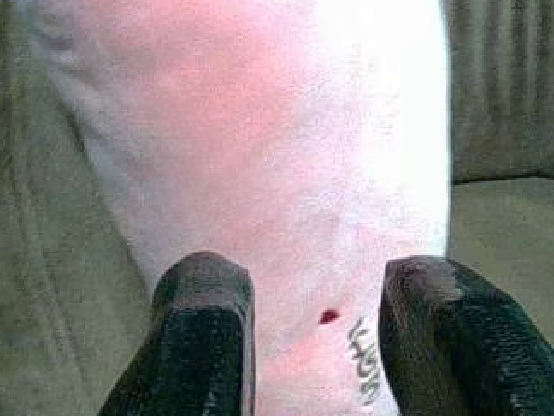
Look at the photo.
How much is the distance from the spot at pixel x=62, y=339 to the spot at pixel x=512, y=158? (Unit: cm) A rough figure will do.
49
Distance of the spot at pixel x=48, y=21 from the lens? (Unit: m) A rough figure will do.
0.24
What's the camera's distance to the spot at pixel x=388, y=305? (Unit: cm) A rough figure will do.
10
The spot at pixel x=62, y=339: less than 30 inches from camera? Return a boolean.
True
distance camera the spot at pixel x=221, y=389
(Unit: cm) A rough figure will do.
7
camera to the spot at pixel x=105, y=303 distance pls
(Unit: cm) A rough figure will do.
35
